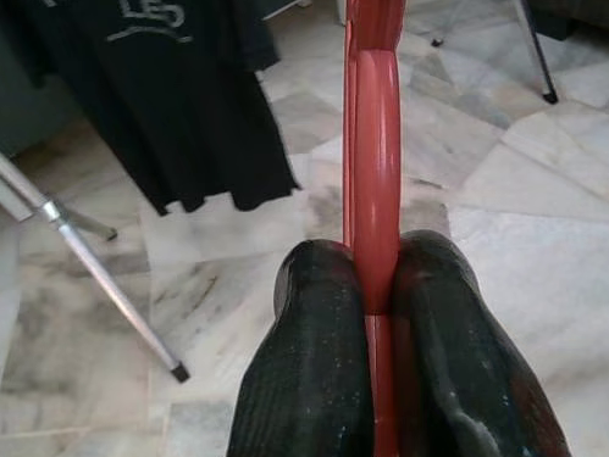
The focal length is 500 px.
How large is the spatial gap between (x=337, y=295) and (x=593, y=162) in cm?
119.3

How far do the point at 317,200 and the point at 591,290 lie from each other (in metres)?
0.597

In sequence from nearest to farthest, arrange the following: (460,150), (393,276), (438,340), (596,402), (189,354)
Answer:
(438,340) → (393,276) → (596,402) → (189,354) → (460,150)

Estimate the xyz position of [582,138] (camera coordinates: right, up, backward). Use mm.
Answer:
(648, 210, -1118)

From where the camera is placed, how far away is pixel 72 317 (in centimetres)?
110.0

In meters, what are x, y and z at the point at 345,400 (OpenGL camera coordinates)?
(0.005, -0.020, -0.058)

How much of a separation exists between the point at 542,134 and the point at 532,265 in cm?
38.0

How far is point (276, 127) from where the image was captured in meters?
0.875

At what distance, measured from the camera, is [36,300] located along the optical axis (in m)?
1.153

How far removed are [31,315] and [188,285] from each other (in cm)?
36.2

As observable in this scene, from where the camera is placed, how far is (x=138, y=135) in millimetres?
938

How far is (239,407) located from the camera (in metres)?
0.062

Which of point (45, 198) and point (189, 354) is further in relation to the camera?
point (189, 354)

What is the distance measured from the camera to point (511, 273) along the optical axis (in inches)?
37.01

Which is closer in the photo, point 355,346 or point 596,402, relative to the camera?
point 355,346

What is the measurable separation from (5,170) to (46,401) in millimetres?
475

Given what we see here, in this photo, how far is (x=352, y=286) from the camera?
7.8 centimetres

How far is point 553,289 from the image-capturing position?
90.3 centimetres

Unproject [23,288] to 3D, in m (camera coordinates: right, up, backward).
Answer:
(-0.644, -0.138, -1.186)

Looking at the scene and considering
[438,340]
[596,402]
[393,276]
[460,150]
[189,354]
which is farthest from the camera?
[460,150]

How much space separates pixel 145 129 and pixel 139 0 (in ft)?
0.784

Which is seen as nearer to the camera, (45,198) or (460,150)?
(45,198)

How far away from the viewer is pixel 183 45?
2.472 ft
